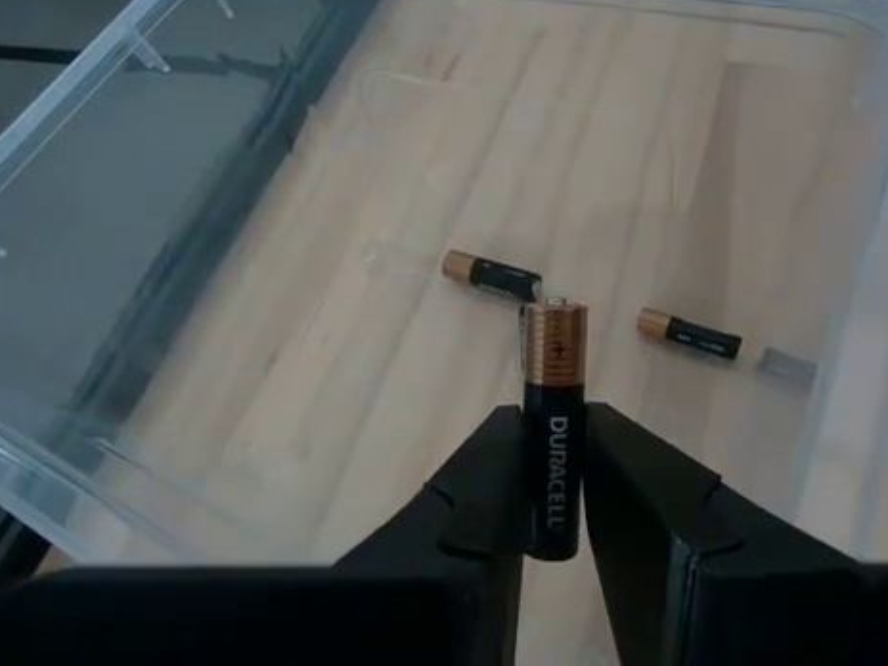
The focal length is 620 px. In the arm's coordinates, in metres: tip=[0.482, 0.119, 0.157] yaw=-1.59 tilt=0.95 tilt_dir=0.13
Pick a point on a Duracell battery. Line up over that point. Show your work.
Duracell battery: at (555, 320)
Going straight down, the gripper lands at: (543, 435)
Gap right in the picture ≈ 0.006 m
Gap up in the picture ≈ 0.008 m
Picture right, in the arm's axes = (cos(yaw), sin(yaw)) = (cos(-1.59), sin(-1.59)) = (-0.019, -1.000)
Picture up, in the arm's axes = (-sin(yaw), cos(yaw)) = (1.000, -0.019)
Move = gap right * picture right + gap up * picture up = 0.006 * (-0.019, -1.000) + 0.008 * (1.000, -0.019) = (0.008, -0.006) m
New position = tip + move = (0.482, 0.119) + (0.008, -0.006) = (0.490, 0.113) m
Distance to move = sqrt(0.008^2 + (-0.006)^2) = 0.010 m
Lined up to begin with (within 0.02 m)? 0.010 < 0.02, so yes
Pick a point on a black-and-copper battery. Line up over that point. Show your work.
Black-and-copper battery: at (659, 324)
Going straight down, the gripper lands at: (543, 435)
Gap right in the picture ≈ 0.039 m
Gap up in the picture ≈ 0.105 m
Picture right, in the arm's axes = (cos(yaw), sin(yaw)) = (cos(-1.59), sin(-1.59)) = (-0.019, -1.000)
Picture up, in the arm's axes = (-sin(yaw), cos(yaw)) = (1.000, -0.019)
Move = gap right * picture right + gap up * picture up = 0.039 * (-0.019, -1.000) + 0.105 * (1.000, -0.019) = (0.104, -0.041) m
New position = tip + move = (0.482, 0.119) + (0.104, -0.041) = (0.586, 0.078) m
Distance to move = sqrt(0.104^2 + (-0.041)^2) = 0.112 m
Lined up to begin with (within 0.02 m)? 0.112 >= 0.02, so no
